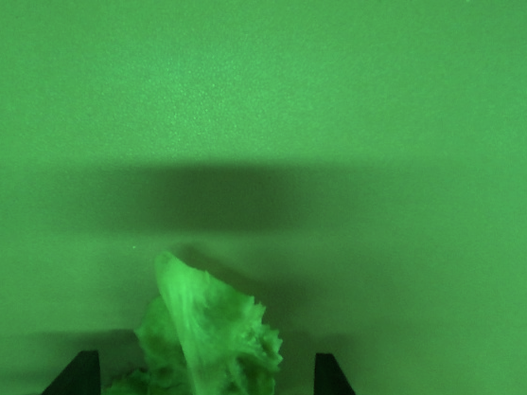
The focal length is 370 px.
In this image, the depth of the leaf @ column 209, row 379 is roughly 14.7 cm.
